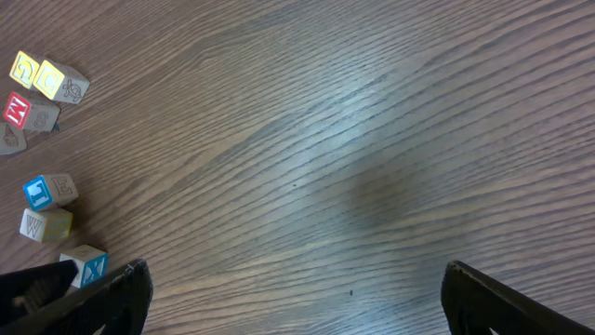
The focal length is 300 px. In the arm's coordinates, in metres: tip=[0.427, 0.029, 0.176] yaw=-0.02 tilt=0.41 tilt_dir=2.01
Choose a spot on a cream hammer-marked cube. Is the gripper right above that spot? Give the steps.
Cream hammer-marked cube: pixel (44, 224)
Spot straight below the gripper: (333, 193)
Gap right in the picture ~ -0.295 m
Gap up in the picture ~ -0.040 m
Picture right, in the arm's axes = (cos(yaw), sin(yaw)) = (cos(-0.02), sin(-0.02)) = (1.000, -0.020)
Picture up, in the arm's axes = (-sin(yaw), cos(yaw)) = (0.020, 1.000)
Move = gap right * picture right + gap up * picture up = -0.295 * (1.000, -0.020) + (-0.040) * (0.020, 1.000) = (-0.296, -0.034) m
Target = tip + move = (0.427, 0.029) + (-0.296, -0.034) = (0.131, -0.005) m
Distance to move = sqrt((-0.296)**2 + (-0.034)**2) = 0.298 m
Lined up (within 0.02 m)? 0.298 >= 0.02, so no
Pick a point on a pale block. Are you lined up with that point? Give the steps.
Pale block: pixel (32, 113)
Spot straight below the gripper: (333, 193)
Gap right in the picture ~ -0.310 m
Gap up in the picture ~ 0.075 m
Picture right, in the arm's axes = (cos(yaw), sin(yaw)) = (cos(-0.02), sin(-0.02)) = (1.000, -0.020)
Picture up, in the arm's axes = (-sin(yaw), cos(yaw)) = (0.020, 1.000)
Move = gap right * picture right + gap up * picture up = -0.310 * (1.000, -0.020) + 0.075 * (0.020, 1.000) = (-0.308, 0.081) m
Target = tip + move = (0.427, 0.029) + (-0.308, 0.081) = (0.119, 0.110) m
Distance to move = sqrt((-0.308)**2 + 0.081**2) = 0.318 m
Lined up (within 0.02 m)? 0.318 >= 0.02, so no
